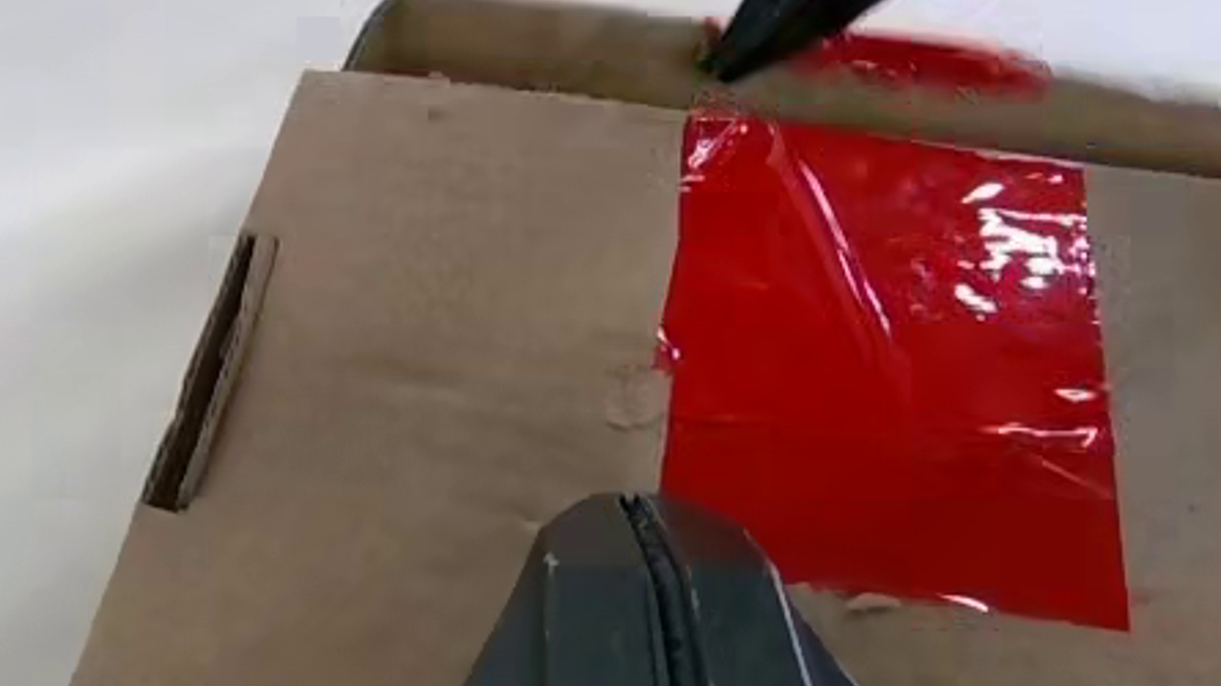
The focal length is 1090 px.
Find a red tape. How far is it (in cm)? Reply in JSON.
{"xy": [887, 404], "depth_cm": 11.0}
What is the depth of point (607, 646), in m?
0.066
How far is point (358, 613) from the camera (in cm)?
9.8
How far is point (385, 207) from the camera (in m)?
0.120
